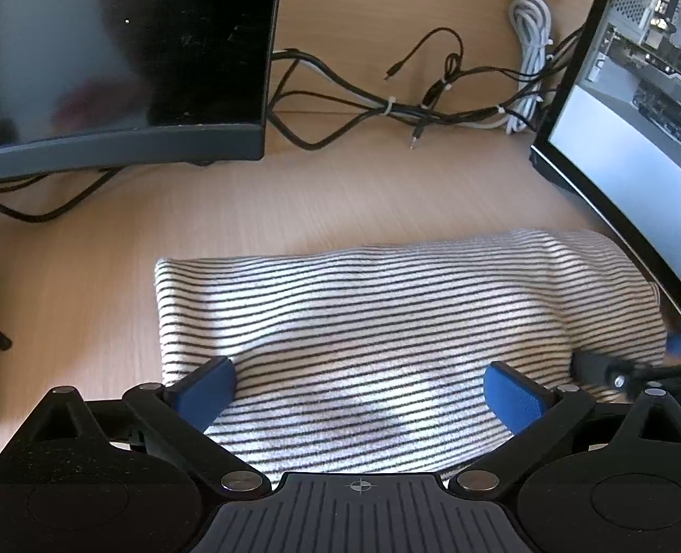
Question: Say the depth of point [102, 353]. No need to be exact.
Answer: About 0.19 meters

Question: what depth is point [252, 36] at
No need to be exact.
Answer: About 0.15 meters

Question: Which one is closer up, point [328, 368] or point [134, 189]?
Answer: Point [328, 368]

